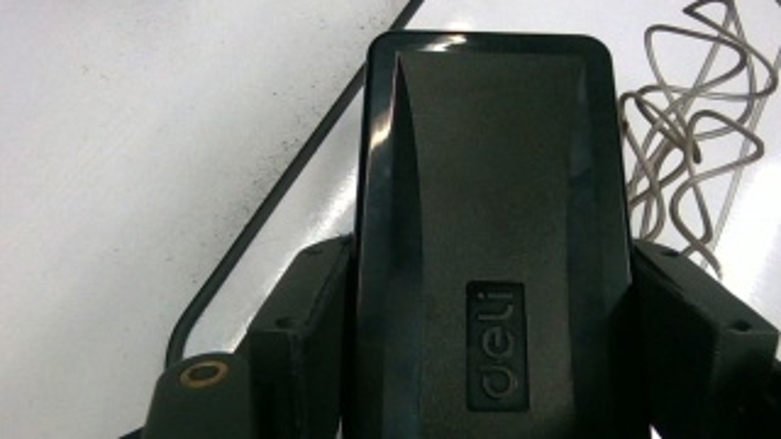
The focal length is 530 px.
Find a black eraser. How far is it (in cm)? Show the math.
Location: (496, 306)
Endpoints: (357, 282), (628, 282)
Apparent size = 628 - 357 = 271 px
Real size ≈ 4.2 cm
Distance from the camera = focal length × real size / apparent size = 530 × 4.2 / 271 = 8.2 cm
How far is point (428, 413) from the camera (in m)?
0.074
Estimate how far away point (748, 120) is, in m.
0.136
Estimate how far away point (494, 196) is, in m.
0.084
